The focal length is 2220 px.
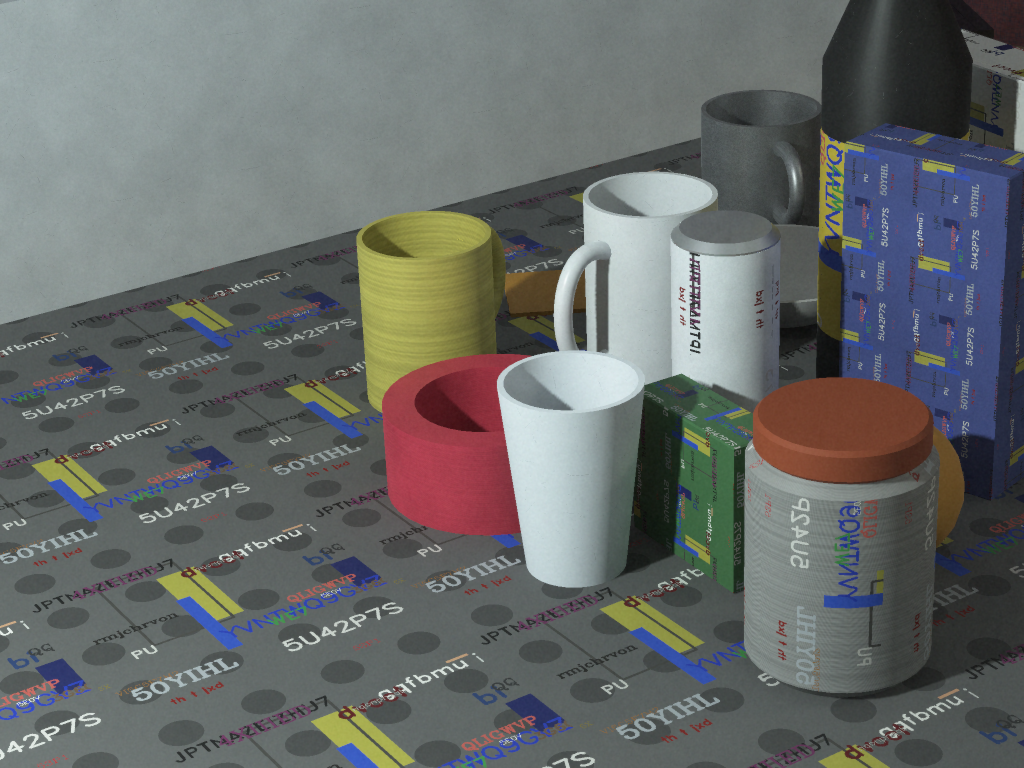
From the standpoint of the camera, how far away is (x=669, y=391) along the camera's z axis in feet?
3.434

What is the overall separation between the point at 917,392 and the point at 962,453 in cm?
3.7

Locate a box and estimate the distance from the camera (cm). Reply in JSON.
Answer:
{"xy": [694, 476], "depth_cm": 102.4}

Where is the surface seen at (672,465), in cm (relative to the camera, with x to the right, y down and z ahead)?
(7.5, 3.8, 103.8)

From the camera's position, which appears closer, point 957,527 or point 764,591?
point 764,591

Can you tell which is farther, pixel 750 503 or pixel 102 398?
pixel 102 398

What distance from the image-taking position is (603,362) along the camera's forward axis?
1.040 meters

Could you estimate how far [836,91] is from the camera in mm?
1126

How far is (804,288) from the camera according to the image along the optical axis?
52.62 inches

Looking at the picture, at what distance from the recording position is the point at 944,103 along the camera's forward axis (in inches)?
43.83

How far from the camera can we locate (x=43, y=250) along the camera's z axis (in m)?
1.460

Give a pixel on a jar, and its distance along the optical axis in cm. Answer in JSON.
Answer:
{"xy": [840, 536], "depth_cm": 90.2}

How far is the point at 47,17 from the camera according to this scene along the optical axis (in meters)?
1.407

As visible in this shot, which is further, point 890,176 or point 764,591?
point 890,176

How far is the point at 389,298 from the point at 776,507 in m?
0.330

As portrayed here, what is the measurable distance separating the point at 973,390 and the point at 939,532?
0.093m

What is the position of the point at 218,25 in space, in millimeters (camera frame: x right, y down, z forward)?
(-195, -238, 1477)

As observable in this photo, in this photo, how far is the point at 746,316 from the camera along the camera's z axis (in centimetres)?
106.9

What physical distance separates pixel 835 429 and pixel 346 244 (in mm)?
596
